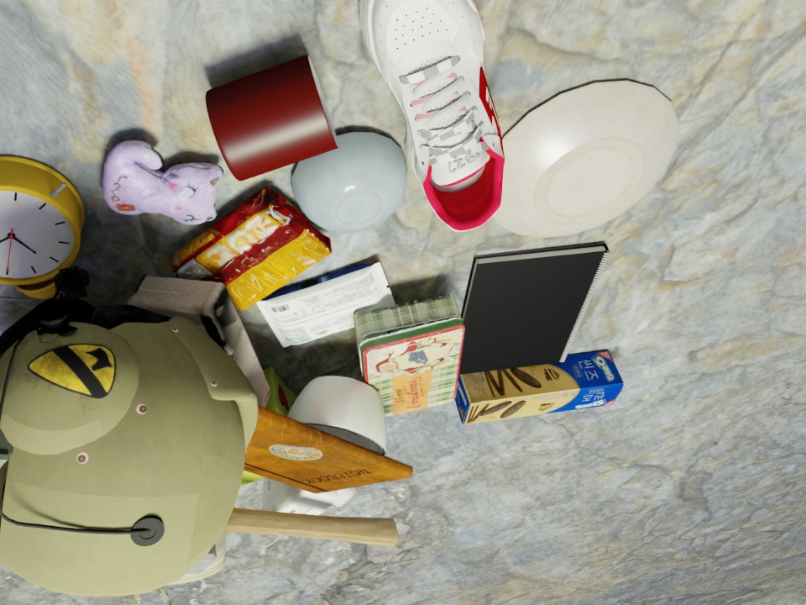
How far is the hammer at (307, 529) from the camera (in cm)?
93.4
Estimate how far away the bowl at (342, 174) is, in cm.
68.4
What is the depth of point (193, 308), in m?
0.735
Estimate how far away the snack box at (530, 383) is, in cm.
99.0
